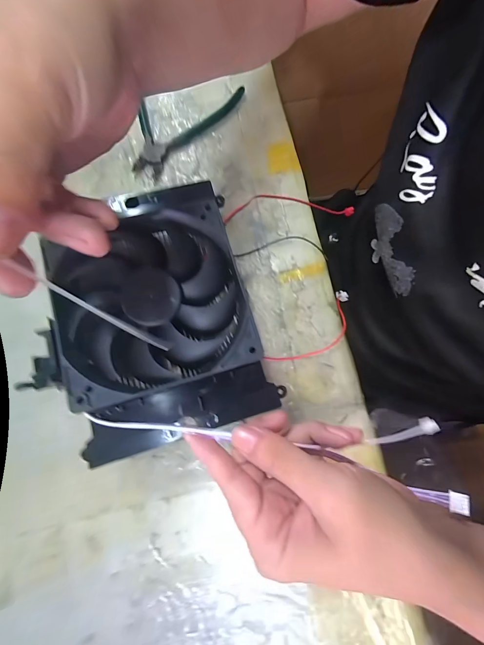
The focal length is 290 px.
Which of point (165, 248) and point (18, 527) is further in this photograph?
point (18, 527)

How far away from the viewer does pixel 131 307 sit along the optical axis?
183 millimetres

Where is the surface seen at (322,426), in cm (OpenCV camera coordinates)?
(5.3, 6.9, 19.0)

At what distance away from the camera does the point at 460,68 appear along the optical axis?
170mm

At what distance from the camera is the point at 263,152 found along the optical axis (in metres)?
0.310

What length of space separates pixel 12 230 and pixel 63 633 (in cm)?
30.1

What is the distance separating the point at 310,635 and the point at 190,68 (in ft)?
1.340

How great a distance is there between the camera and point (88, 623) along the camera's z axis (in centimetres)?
22.1

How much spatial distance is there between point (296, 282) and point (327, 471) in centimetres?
17.5

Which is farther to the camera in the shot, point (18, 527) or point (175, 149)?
point (175, 149)

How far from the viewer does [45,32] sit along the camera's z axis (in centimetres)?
9.3

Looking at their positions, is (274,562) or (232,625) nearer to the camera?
(274,562)

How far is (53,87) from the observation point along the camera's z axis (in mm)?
94

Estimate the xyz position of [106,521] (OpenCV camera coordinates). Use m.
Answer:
(-0.111, 0.163, 0.236)

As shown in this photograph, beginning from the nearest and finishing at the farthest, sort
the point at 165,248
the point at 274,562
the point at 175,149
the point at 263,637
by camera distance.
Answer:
the point at 274,562 < the point at 165,248 < the point at 263,637 < the point at 175,149

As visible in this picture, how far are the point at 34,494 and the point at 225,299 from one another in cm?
22.8

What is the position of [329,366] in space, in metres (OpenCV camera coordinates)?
(0.080, 0.040, 0.264)

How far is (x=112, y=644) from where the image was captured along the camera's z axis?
0.717 ft

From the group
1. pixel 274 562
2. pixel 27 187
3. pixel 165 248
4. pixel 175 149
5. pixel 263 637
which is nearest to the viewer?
pixel 27 187

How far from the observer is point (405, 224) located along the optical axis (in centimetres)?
21.9

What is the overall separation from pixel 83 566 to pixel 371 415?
0.893ft

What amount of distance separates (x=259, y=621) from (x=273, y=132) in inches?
17.80

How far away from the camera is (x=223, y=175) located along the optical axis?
12.14 inches
